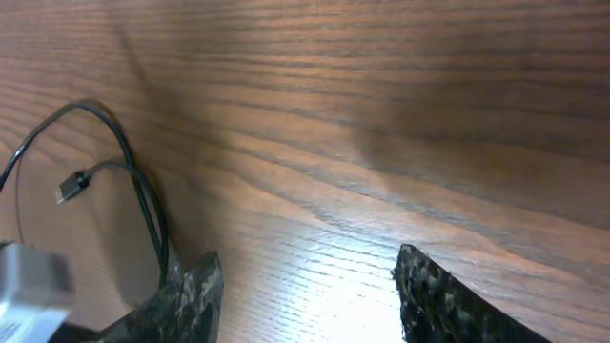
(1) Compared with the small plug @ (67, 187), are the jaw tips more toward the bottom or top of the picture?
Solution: Bottom.
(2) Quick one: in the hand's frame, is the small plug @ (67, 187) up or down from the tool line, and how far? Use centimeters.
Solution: 5.1 centimeters down.
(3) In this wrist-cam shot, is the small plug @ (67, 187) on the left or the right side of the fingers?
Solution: Left.
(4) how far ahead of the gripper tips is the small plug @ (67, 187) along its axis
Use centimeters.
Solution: Approx. 15.9 centimeters.
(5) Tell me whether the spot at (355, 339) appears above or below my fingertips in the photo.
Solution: Below.
